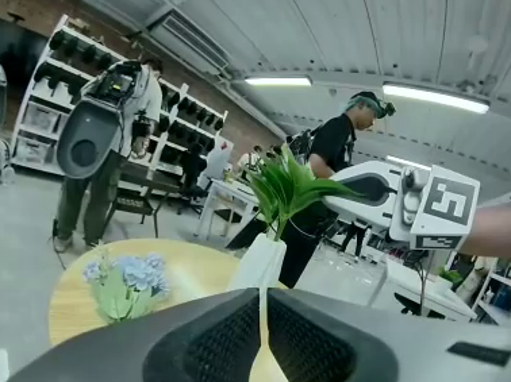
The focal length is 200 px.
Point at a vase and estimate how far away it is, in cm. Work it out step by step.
Location: (260, 267)
Edges: (241, 258), (278, 277)
Size in the image = √((278 − 241)² + (277 − 258)²) = 42 px
Real size ≈ 6.3 cm
Depth = focal length × real size / size in the image = 200 × 6.3 / 42 = 30.0 cm
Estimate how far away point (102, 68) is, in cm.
201.4
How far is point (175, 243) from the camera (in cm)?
61.6
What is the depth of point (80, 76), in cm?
187.0
